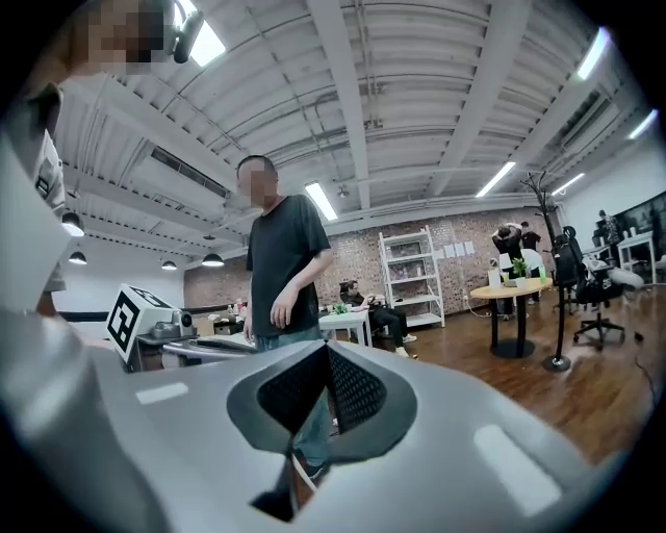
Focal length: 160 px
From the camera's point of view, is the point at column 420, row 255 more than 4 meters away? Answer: No.
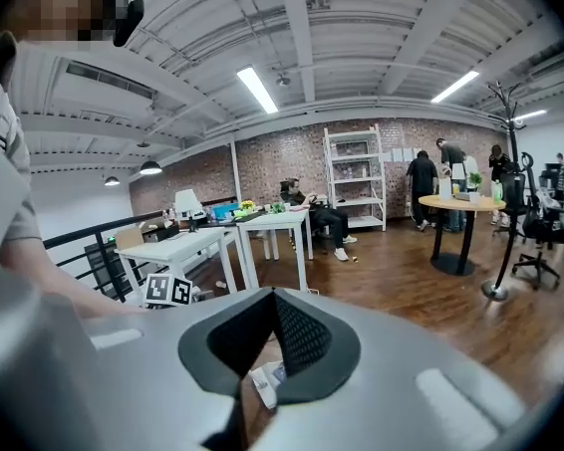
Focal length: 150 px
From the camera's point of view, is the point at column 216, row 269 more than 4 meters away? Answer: No.
